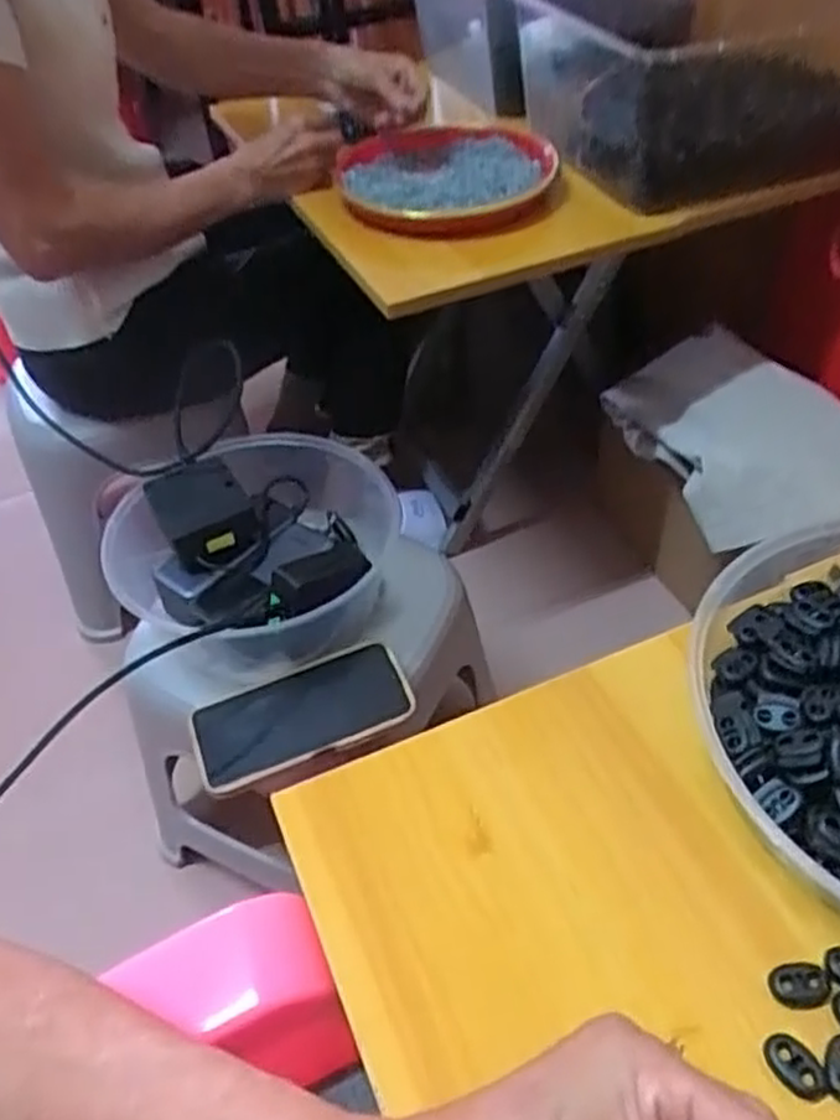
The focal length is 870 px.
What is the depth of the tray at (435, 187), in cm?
91.3
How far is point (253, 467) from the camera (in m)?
0.685
